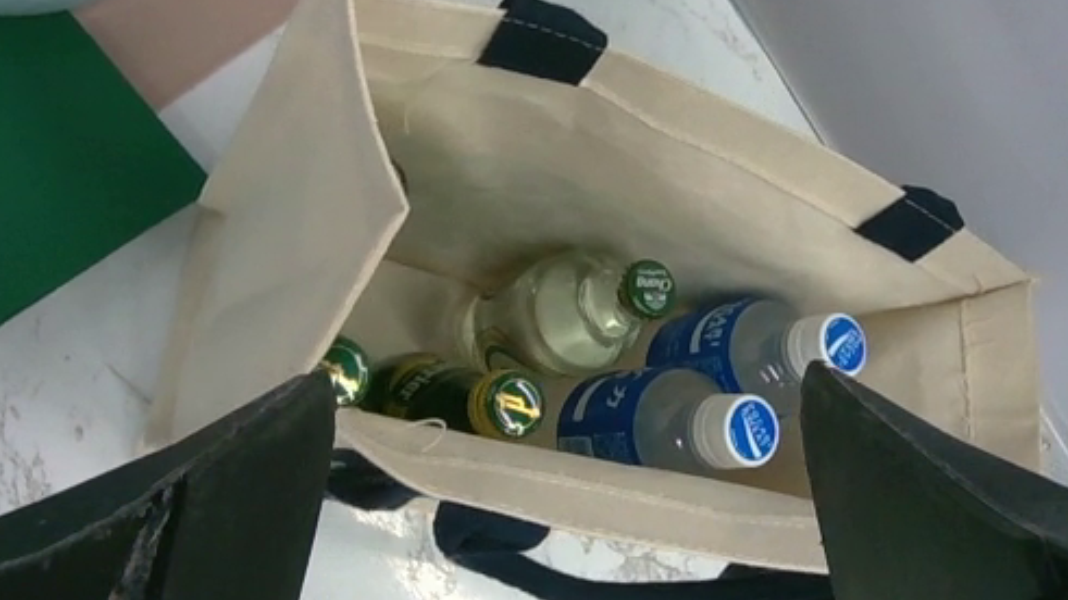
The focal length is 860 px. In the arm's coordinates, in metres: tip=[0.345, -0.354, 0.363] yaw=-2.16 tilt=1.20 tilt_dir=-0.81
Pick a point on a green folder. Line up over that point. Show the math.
Green folder: at (18, 159)
Where the gripper would land: (383, 436)
Error right in the picture: about -0.123 m
Error up in the picture: about 0.137 m
Picture right, in the arm's axes = (cos(yaw), sin(yaw)) = (cos(-2.16), sin(-2.16)) = (-0.556, -0.831)
Picture up, in the arm's axes = (-sin(yaw), cos(yaw)) = (0.831, -0.556)
Move = error right * picture right + error up * picture up = -0.123 * (-0.556, -0.831) + 0.137 * (0.831, -0.556) = (0.182, 0.026) m
New position = tip + move = (0.345, -0.354) + (0.182, 0.026) = (0.527, -0.328) m
Length of the move = sqrt(0.182^2 + 0.026^2) = 0.184 m
Lined up before the move (within 0.02 m)? 0.184 >= 0.02, so no
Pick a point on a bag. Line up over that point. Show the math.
Bag: at (534, 138)
Where the gripper would land: (383, 436)
Error right in the picture: about 0.067 m
Error up in the picture: about 0.123 m
Picture right, in the arm's axes = (cos(yaw), sin(yaw)) = (cos(-2.16), sin(-2.16)) = (-0.556, -0.831)
Picture up, in the arm's axes = (-sin(yaw), cos(yaw)) = (0.831, -0.556)
Move = error right * picture right + error up * picture up = 0.067 * (-0.556, -0.831) + 0.123 * (0.831, -0.556) = (0.065, -0.124) m
New position = tip + move = (0.345, -0.354) + (0.065, -0.124) = (0.410, -0.478) m
Length of the move = sqrt(0.065^2 + (-0.124)^2) = 0.140 m
Lined up before the move (within 0.02 m)? 0.140 >= 0.02, so no
